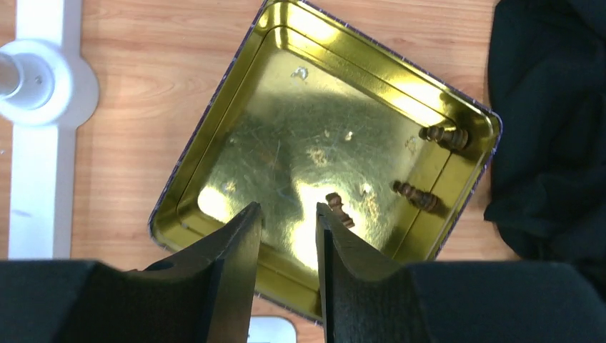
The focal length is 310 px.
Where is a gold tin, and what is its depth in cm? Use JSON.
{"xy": [322, 105], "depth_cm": 23.5}
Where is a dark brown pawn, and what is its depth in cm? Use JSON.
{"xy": [421, 199], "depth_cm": 22.9}
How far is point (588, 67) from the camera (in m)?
0.207
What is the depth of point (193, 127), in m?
0.233
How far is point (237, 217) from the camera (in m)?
0.118
